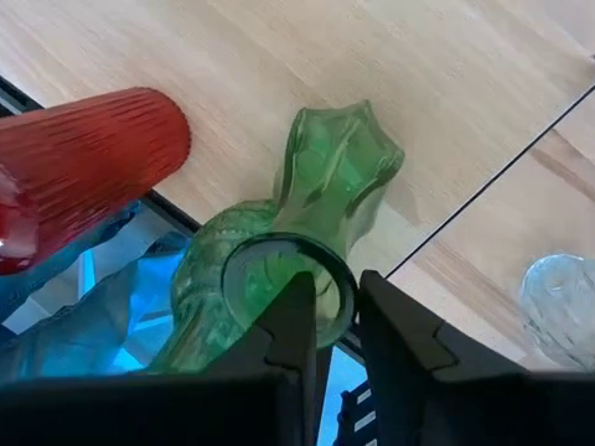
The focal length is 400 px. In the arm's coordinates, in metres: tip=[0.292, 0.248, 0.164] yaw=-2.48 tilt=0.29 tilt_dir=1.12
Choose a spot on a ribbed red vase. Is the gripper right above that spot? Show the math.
Ribbed red vase: pixel (21, 179)
Going straight down, the gripper lands at: (343, 288)
Offset right in the image ≈ -0.106 m
Offset up in the image ≈ 0.020 m
Image right, in the arm's axes = (cos(yaw), sin(yaw)) = (cos(-2.48), sin(-2.48)) = (-0.789, -0.614)
Image up, in the arm's axes = (-sin(yaw), cos(yaw)) = (0.614, -0.789)
Move = offset right * image right + offset up * image up = -0.106 * (-0.789, -0.614) + 0.020 * (0.614, -0.789) = (0.096, 0.049) m
Target = tip + move = (0.292, 0.248) + (0.096, 0.049) = (0.388, 0.297) m
Distance to move = sqrt(0.096^2 + 0.049^2) = 0.108 m
Lined up (within 0.02 m)? 0.108 >= 0.02, so no
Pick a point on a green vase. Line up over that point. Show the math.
Green vase: pixel (343, 156)
Going straight down, the gripper lands at: (343, 288)
Offset right in the image ≈ -0.010 m
Offset up in the image ≈ 0.022 m
Image right, in the arm's axes = (cos(yaw), sin(yaw)) = (cos(-2.48), sin(-2.48)) = (-0.789, -0.614)
Image up, in the arm's axes = (-sin(yaw), cos(yaw)) = (0.614, -0.789)
Move = offset right * image right + offset up * image up = -0.010 * (-0.789, -0.614) + 0.022 * (0.614, -0.789) = (0.021, -0.011) m
Target = tip + move = (0.292, 0.248) + (0.021, -0.011) = (0.313, 0.237) m
Distance to move = sqrt(0.021^2 + (-0.011)^2) = 0.024 m
Lined up to begin with (within 0.02 m)? 0.024 >= 0.02, so no
